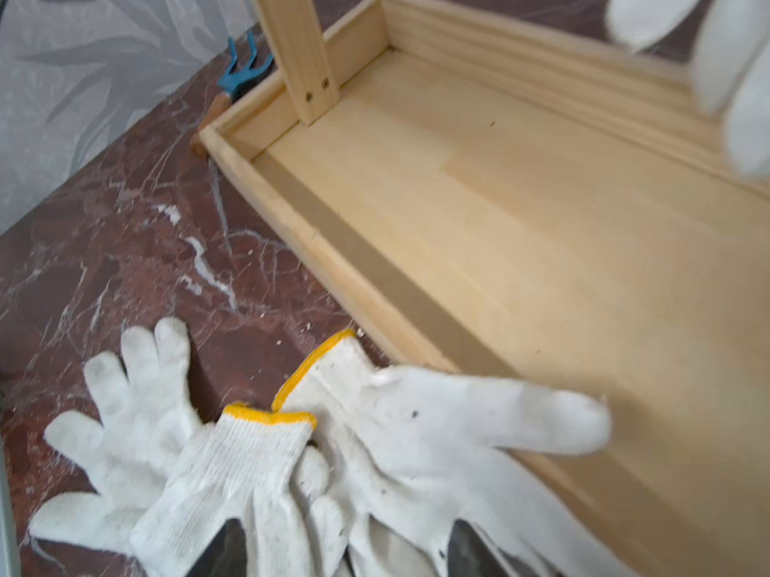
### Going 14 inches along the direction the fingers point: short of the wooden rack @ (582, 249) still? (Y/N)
N

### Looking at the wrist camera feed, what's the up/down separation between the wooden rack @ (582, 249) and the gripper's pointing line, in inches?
0.3 up

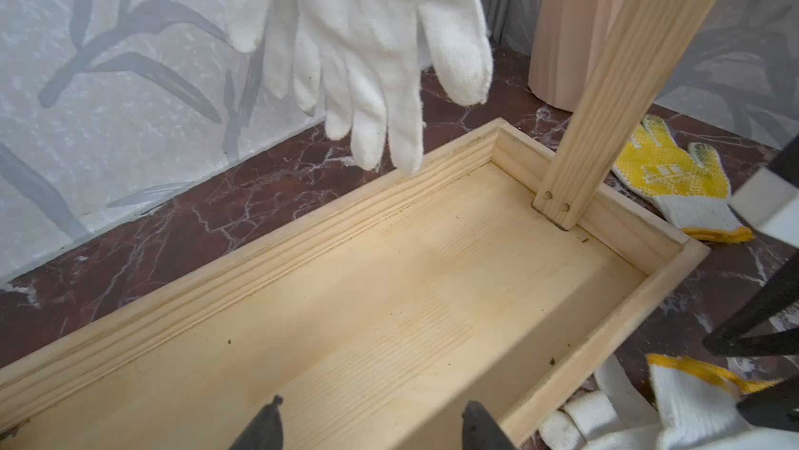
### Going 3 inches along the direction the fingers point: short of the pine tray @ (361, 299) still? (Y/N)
Y

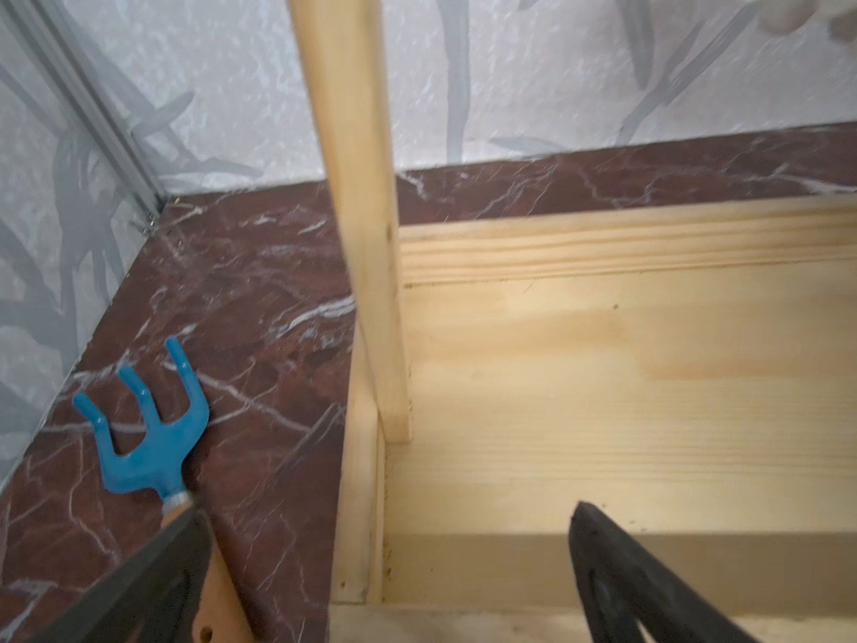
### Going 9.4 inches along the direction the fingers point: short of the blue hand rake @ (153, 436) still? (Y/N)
N

